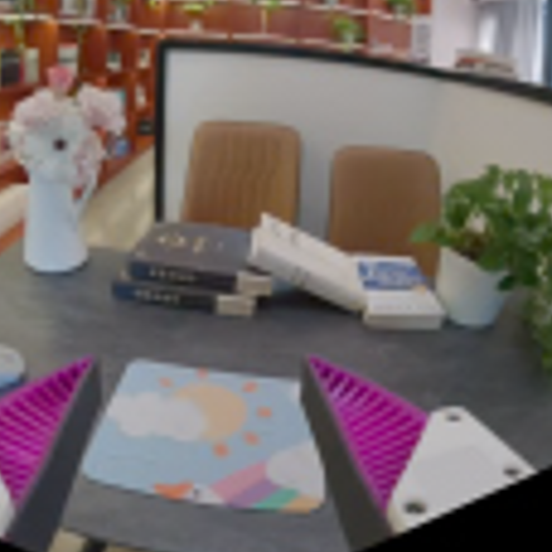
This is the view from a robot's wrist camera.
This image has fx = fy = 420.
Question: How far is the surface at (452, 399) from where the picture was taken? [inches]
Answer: approx. 21.5 in

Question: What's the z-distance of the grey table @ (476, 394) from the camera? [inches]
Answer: approx. 21.9 in

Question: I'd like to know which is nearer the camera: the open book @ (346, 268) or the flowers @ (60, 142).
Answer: the flowers

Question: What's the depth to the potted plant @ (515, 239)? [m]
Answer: approx. 0.551 m

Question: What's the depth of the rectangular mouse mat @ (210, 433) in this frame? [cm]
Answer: approx. 46.4 cm

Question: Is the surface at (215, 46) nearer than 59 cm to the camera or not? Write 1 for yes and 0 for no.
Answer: 0

